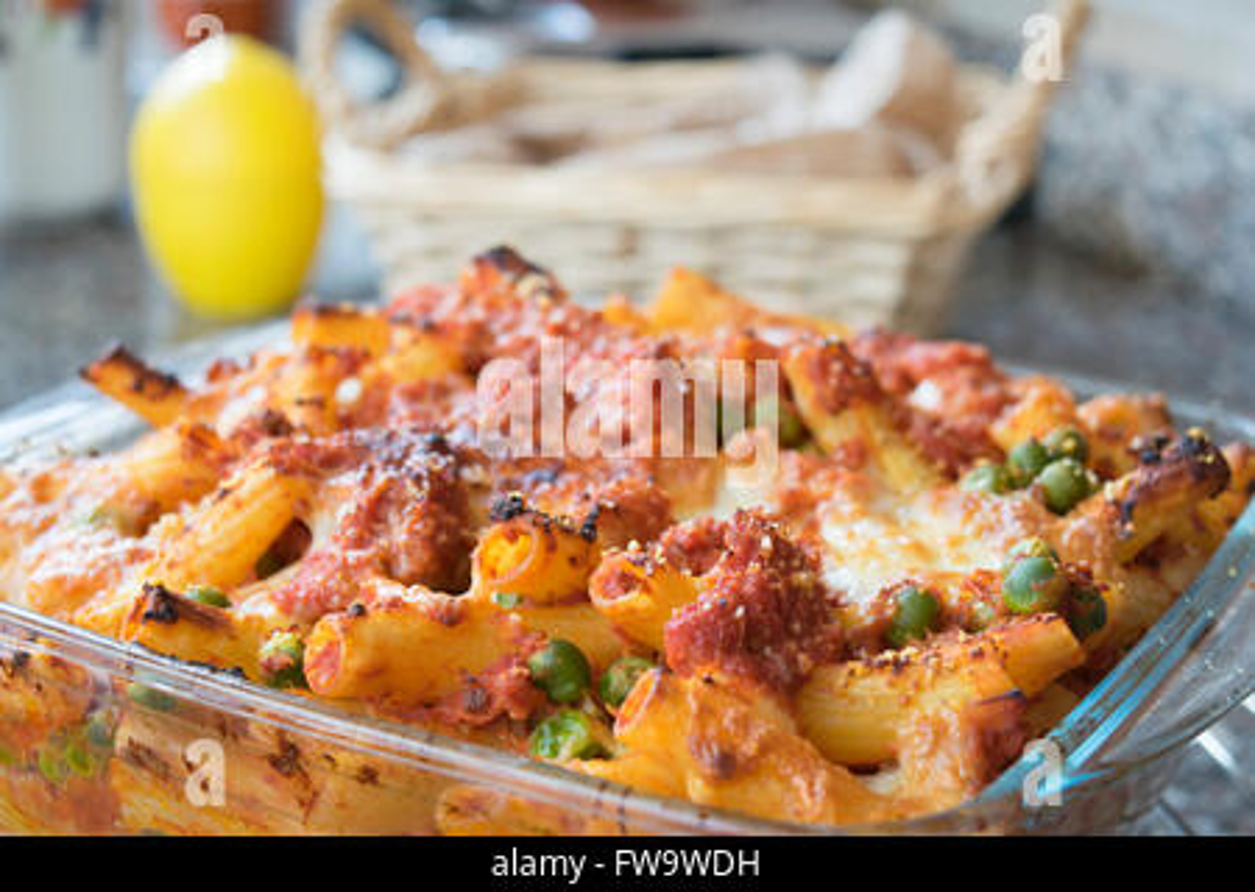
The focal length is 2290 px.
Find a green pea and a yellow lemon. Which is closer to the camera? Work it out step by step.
Green pea: at (567, 737), depth ≈ 32.9 cm
Yellow lemon: at (230, 179), depth ≈ 61.8 cm
Depths: 32.9 < 61.8
Closer to the camera: green pea
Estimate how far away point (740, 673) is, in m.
0.33
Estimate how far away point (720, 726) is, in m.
0.32
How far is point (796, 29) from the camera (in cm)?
80.8
